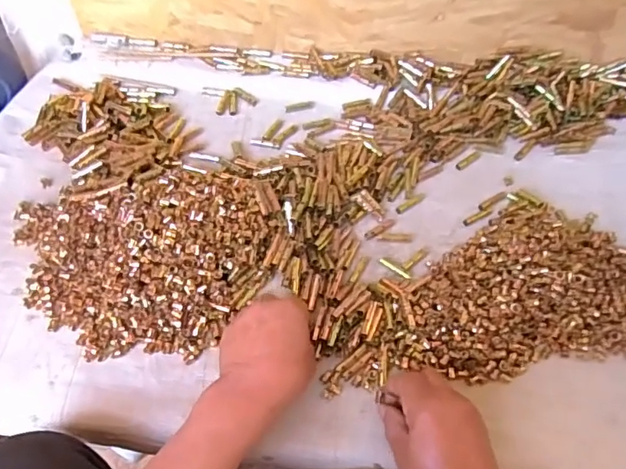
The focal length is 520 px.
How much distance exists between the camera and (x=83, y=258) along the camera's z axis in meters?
0.574

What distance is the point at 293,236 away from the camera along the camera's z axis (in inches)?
23.31

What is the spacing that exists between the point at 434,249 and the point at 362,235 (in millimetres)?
82

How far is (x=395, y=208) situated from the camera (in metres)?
0.633

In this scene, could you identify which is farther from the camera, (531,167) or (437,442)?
(531,167)

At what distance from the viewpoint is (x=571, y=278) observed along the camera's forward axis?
1.783ft

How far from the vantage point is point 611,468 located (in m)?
0.465

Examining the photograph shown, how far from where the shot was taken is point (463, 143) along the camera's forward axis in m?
0.703

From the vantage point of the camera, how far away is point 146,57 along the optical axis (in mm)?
788

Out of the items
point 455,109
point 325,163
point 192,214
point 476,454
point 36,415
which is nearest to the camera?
point 476,454

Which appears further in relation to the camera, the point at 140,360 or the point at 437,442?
the point at 140,360

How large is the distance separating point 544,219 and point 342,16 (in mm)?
381

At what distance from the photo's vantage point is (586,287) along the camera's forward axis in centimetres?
53.8

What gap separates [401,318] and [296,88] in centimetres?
39.5

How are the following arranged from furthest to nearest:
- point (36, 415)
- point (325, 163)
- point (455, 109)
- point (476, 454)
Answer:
point (455, 109) → point (325, 163) → point (36, 415) → point (476, 454)

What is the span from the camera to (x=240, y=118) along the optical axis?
2.433 ft

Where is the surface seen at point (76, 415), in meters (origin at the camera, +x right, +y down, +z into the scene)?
(-0.224, 0.171, 0.476)

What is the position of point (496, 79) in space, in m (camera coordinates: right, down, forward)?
(0.255, -0.215, 0.752)

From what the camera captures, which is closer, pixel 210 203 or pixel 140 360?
pixel 140 360

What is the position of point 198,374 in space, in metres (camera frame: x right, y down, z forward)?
(-0.115, 0.142, 0.513)

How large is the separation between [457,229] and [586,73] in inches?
13.67

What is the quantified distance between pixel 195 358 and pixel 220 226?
143 mm

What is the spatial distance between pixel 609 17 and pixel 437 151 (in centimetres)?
28.1
